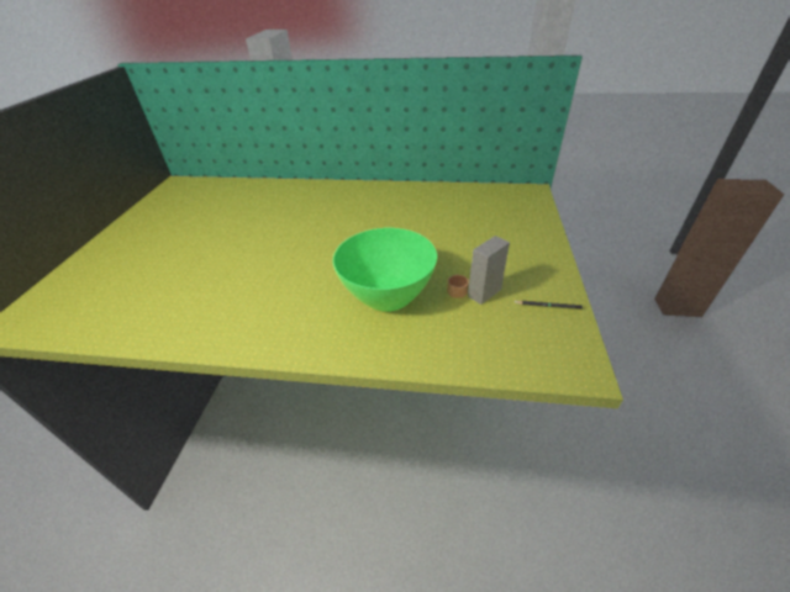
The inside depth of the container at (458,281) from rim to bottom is 2.3 centimeters.
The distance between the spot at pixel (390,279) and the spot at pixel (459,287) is 15.5 centimeters.
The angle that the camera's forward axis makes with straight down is 48°.
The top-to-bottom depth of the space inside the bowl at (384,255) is 9.5 centimeters.
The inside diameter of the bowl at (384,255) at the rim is 19.5 centimeters.
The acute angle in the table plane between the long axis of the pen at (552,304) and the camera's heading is 79°.
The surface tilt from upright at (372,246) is 22°.
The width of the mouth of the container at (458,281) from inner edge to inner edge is 3.8 centimeters.
